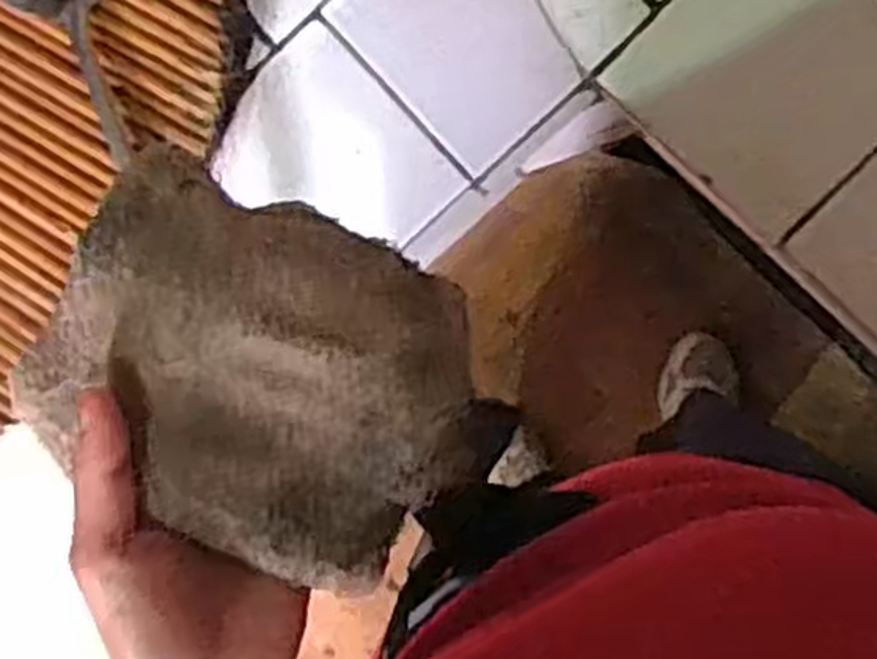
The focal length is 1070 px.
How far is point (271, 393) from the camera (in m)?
0.389
